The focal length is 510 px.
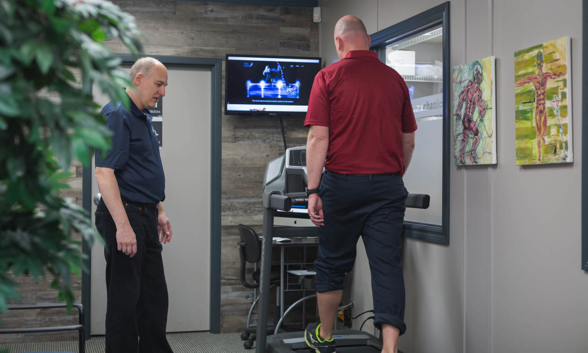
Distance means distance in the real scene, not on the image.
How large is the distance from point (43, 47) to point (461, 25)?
2163 millimetres

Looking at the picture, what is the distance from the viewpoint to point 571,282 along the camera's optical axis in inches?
70.0

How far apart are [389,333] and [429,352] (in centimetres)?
77

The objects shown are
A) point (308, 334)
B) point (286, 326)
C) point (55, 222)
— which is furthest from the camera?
point (286, 326)

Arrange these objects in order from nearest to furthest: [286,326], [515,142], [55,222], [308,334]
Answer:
[55,222] < [515,142] < [308,334] < [286,326]

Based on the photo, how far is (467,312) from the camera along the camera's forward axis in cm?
235

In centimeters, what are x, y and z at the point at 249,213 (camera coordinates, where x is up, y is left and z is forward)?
(-28, 34, 393)

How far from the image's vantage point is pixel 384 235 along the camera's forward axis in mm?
2105

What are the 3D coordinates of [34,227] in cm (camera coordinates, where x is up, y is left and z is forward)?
(-7, 36, 71)

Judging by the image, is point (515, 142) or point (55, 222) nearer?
point (55, 222)

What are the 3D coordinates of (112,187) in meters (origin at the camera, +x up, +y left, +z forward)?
(-0.05, 0.73, 2.06)

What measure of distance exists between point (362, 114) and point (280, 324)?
72.2 inches

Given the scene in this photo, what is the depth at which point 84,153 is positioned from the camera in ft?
2.02

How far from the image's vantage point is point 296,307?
404 centimetres

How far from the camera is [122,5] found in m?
3.77

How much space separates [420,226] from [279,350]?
0.98 metres

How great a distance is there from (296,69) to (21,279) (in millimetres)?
2451

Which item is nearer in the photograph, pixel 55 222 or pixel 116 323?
pixel 55 222

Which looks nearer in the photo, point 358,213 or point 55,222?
point 55,222

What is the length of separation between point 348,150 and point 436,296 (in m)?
0.98

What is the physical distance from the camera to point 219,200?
12.8 ft

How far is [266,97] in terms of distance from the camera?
3838 millimetres

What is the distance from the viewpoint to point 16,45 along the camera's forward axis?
1.99 feet
